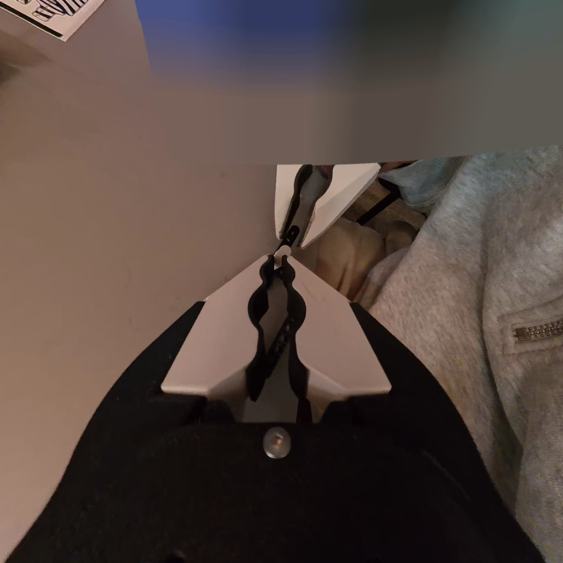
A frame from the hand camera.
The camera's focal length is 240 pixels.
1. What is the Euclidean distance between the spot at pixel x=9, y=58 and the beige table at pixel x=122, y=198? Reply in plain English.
Best guess: 4.6 inches.
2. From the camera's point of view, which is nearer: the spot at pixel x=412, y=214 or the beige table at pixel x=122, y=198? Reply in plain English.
The beige table at pixel x=122, y=198, by the look of it.
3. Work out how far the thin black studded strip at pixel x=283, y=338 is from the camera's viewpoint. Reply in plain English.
Close to 6.8 inches.
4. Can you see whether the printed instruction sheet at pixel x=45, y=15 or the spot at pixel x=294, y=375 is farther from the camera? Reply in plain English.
It would be the printed instruction sheet at pixel x=45, y=15.
